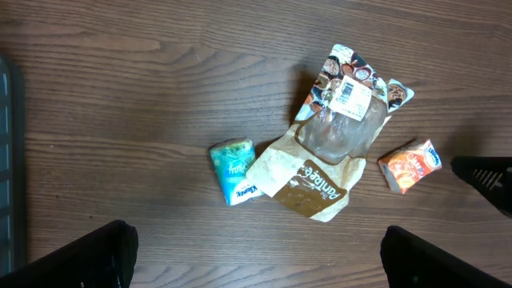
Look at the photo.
How far the fingers are from the orange snack bag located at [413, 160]? Answer: 33.5 cm
How far the fingers are from the white barcode label located at [349, 103]? Answer: 24.0 cm
How far the fingers are from the packet located at [306, 170]? Answer: 21.8 cm
